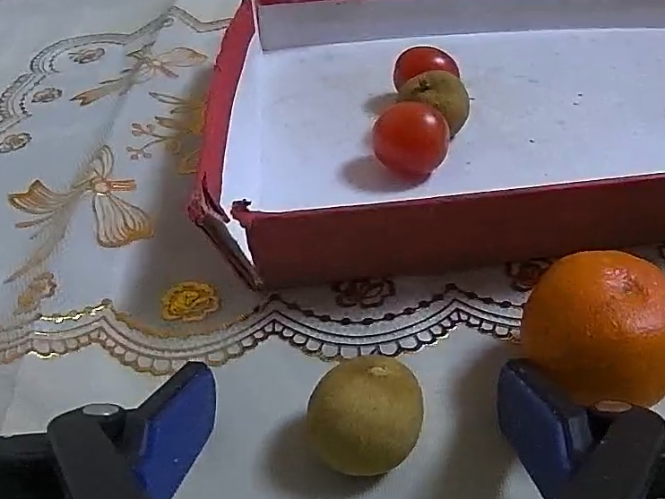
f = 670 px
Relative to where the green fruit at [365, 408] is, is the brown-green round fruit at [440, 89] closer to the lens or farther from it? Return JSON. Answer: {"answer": "farther"}
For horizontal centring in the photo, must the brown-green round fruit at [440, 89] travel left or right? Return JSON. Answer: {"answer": "left"}
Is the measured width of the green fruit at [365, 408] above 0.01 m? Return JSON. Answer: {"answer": true}
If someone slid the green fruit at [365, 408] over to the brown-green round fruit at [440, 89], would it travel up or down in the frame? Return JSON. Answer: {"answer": "up"}
